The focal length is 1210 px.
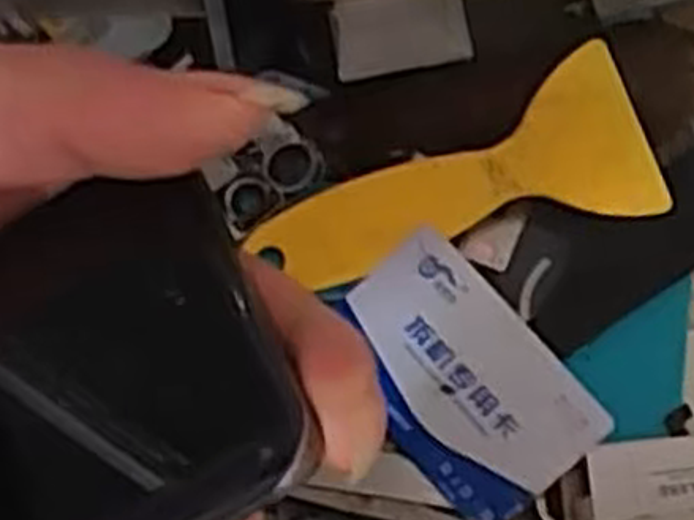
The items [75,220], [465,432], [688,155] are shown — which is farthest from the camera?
[688,155]

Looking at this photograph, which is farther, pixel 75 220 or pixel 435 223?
pixel 435 223

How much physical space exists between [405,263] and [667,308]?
3.42 inches

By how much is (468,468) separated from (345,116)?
0.408 ft

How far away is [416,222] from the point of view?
38.2cm

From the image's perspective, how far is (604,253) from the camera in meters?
0.398

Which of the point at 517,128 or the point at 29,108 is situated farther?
the point at 517,128

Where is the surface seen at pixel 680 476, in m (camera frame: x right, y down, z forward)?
(0.100, 0.065, 0.358)

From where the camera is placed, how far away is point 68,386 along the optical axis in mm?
233

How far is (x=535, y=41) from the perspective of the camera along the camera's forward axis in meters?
0.413

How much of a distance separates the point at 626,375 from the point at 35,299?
211 mm

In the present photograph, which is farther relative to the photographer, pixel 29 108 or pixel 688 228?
pixel 688 228

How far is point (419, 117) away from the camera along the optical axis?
0.403 meters

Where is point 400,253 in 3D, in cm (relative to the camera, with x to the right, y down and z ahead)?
(1.7, -0.2, 38.1)

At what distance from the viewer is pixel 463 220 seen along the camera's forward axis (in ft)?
1.252

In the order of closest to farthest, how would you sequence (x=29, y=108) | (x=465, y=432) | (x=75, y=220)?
(x=29, y=108), (x=75, y=220), (x=465, y=432)

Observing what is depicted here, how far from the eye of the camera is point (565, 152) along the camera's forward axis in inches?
14.92

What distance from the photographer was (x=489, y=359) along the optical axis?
37.2cm

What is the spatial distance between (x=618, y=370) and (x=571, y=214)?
0.054 m

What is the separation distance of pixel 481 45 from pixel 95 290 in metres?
0.222

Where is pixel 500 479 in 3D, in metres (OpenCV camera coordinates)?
(0.046, 0.066, 0.360)

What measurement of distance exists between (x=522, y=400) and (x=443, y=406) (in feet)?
0.080

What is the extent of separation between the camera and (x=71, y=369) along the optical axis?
23.2cm
